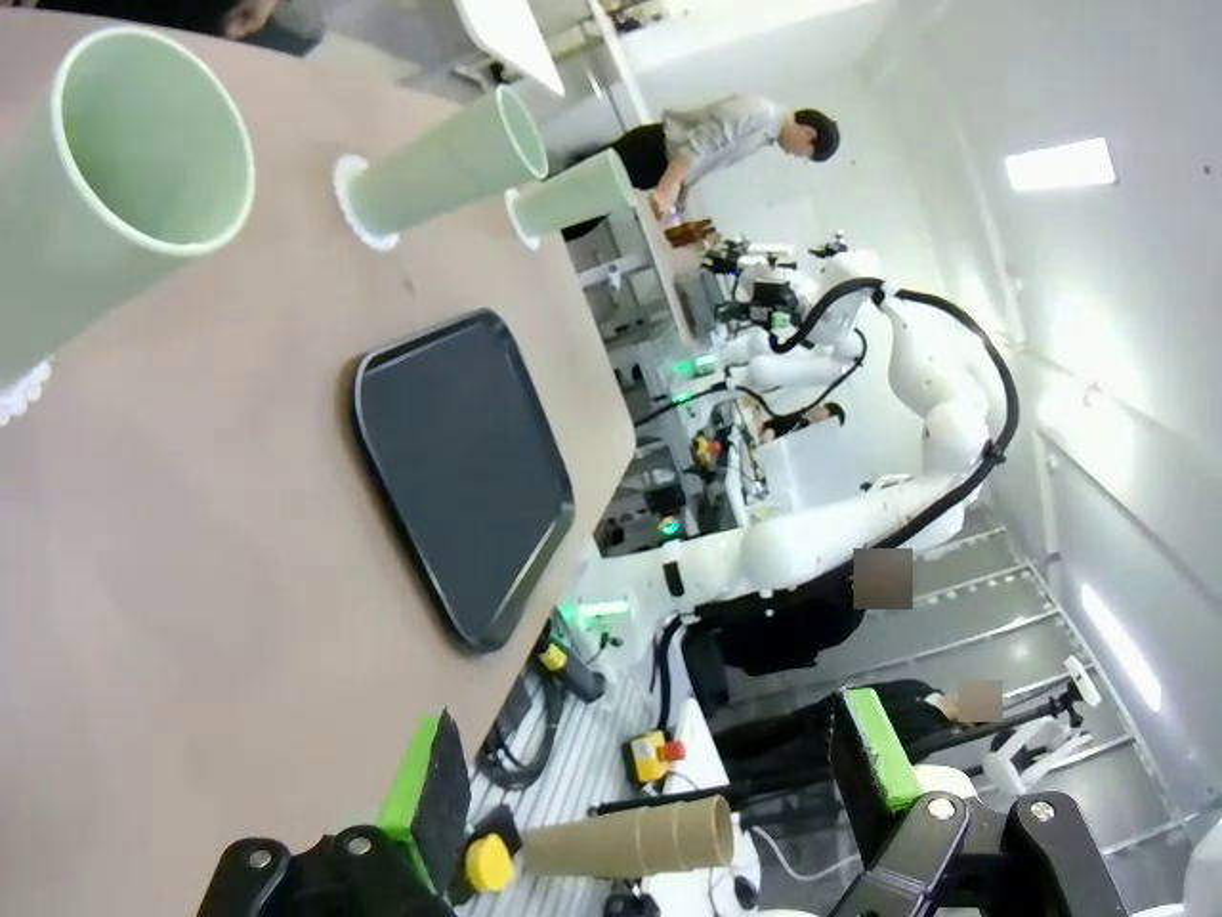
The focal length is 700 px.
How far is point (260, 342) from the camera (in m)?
0.410
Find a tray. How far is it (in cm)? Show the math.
Position in the image: (466, 470)
Endpoints: (415, 336), (523, 614)
Span in the image = √((523 − 415)² + (614 − 336)²) = 298 px
Actual span ≈ 26.8 cm
Depth = focal length × actual span / span in the image = 700 × 26.8 / 298 = 63.0 cm
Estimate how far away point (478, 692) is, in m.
0.541
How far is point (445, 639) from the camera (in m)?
0.523
